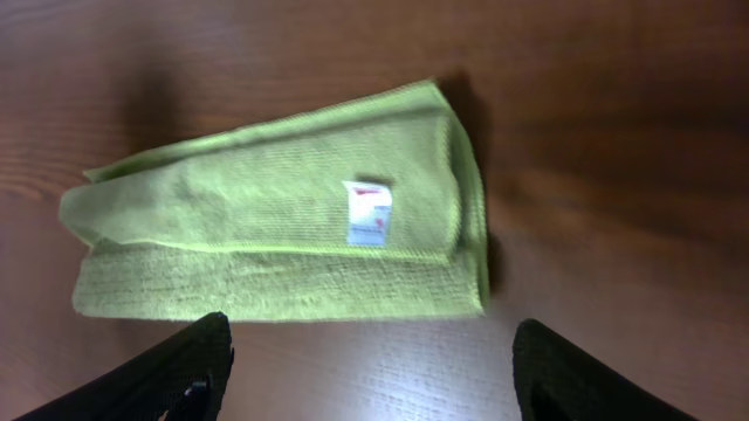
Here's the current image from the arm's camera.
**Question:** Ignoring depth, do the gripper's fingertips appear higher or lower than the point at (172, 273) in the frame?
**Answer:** In the frame, the gripper's fingertips appear lower than the point at (172, 273).

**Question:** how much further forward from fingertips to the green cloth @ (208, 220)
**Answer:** The green cloth @ (208, 220) is 140 mm ahead.

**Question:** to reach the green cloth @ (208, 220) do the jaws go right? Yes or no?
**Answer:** no

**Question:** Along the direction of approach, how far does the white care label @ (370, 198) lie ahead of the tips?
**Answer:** 104 mm.

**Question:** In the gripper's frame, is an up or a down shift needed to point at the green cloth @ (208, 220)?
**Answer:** The gripper should go down.

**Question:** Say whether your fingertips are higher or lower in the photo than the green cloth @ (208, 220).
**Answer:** In the photo, the fingertips appear lower than the green cloth @ (208, 220).

